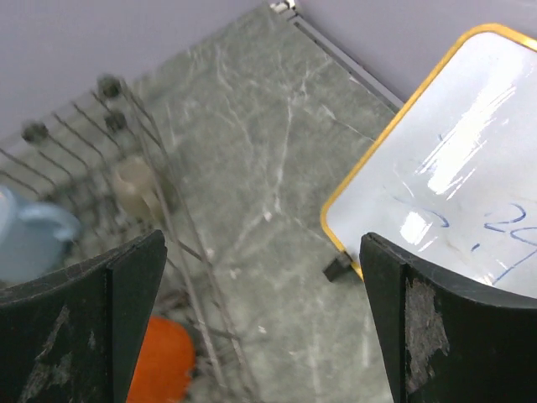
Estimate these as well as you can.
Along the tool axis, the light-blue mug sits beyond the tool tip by 13.1 centimeters.
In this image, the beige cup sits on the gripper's left.
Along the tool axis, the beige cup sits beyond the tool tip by 17.4 centimeters.
